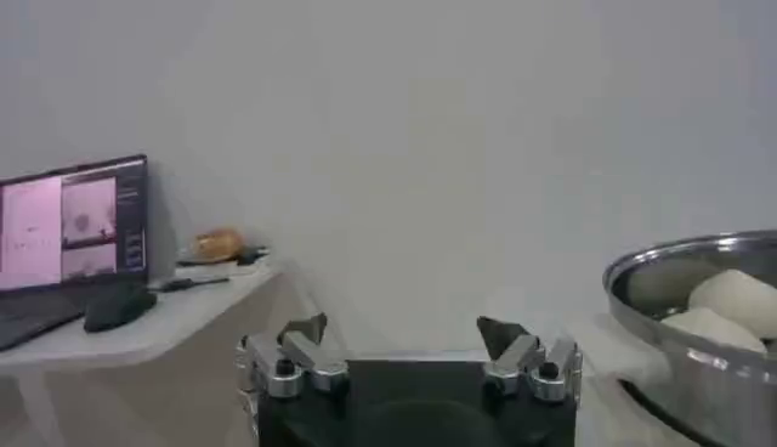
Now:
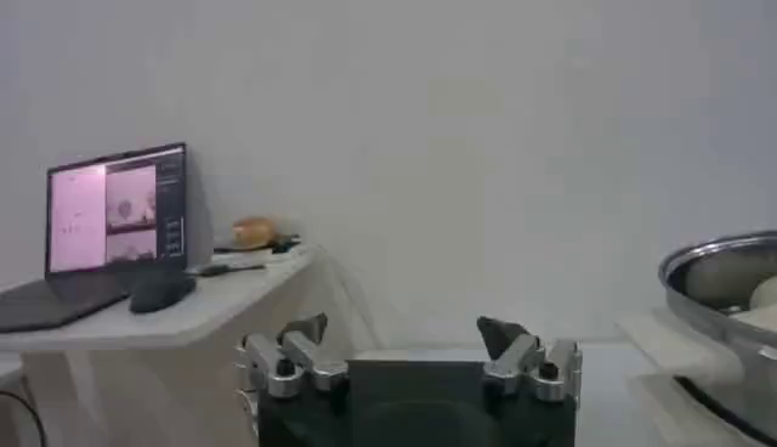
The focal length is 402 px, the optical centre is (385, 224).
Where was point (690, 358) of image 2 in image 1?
[625, 361]
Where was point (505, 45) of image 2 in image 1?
[464, 58]
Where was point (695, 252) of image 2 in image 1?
[636, 258]
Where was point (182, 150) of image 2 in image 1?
[143, 161]
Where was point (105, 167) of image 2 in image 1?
[60, 179]
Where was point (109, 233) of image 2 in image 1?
[65, 248]
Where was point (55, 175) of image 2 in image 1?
[6, 188]
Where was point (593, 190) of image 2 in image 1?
[550, 198]
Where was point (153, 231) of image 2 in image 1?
[112, 245]
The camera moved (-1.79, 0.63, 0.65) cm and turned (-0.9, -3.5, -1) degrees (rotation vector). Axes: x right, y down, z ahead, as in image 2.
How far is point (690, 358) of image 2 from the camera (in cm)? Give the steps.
Same point in image 1: (625, 361)
Lens distortion: small
Corrected for the turn = (625, 361) rotated by (0.9, 3.5, 1) degrees = (656, 364)
Shift in x = 656 - 690 = -34 px
Pixels from centre = 656 - 385 = 271 px
Depth = (focal length × move right - pixels from centre × move ahead) / shift = (402 × (-1.79) - 271 × 0.65) / (-34) = (-719.58 - 176.15) / (-34) = -895.73 / (-34) = 26.3 cm
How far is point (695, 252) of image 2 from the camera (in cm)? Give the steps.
Same point in image 1: (636, 258)
Lens distortion: small
Corrected for the turn = (636, 258) rotated by (0.9, 3.5, 1) degrees = (671, 258)
Shift in x = 671 - 695 = -24 px
Pixels from centre = 671 - 385 = 286 px
Depth = (focal length × move right - pixels from centre × move ahead) / shift = (402 × (-1.79) - 286 × 0.65) / (-24) = (-719.58 - 185.9) / (-24) = -905.48 / (-24) = 37.7 cm
